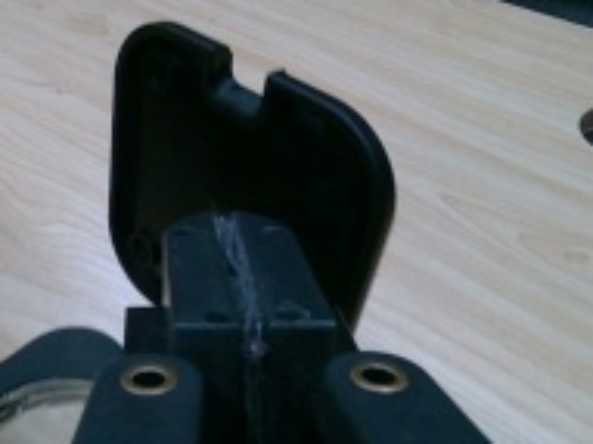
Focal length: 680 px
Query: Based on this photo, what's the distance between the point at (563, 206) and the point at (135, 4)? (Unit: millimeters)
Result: approx. 309 millimeters
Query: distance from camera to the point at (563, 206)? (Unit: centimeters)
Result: approx. 33.9 centimeters
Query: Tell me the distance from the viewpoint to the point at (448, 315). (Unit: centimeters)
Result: approx. 29.2 centimeters
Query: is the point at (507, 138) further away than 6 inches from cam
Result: yes
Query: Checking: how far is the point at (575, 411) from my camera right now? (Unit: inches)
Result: approx. 10.4 inches
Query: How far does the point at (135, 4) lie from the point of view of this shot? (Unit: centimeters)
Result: approx. 47.2 centimeters
